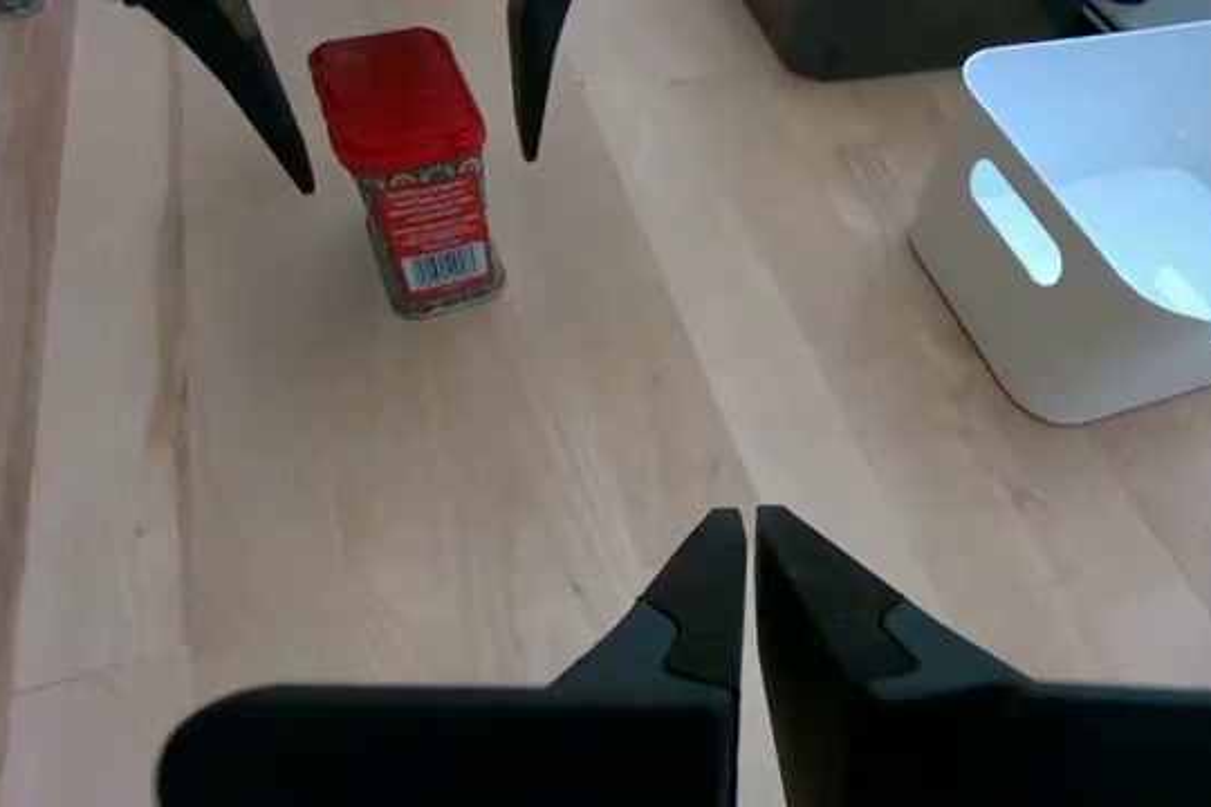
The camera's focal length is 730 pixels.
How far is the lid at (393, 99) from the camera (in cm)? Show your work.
Real span ≈ 4.5 cm
Edge pixels: (327, 116), (464, 82)
Apparent span = sqrt((464 - 327)^2 + (116 - 82)^2) = 141 px
Distance from the camera = focal length * real span / apparent span = 730 * 4.5 / 141 = 23.3 cm
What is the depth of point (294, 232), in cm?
30.8
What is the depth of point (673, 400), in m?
0.284
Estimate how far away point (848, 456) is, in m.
0.279
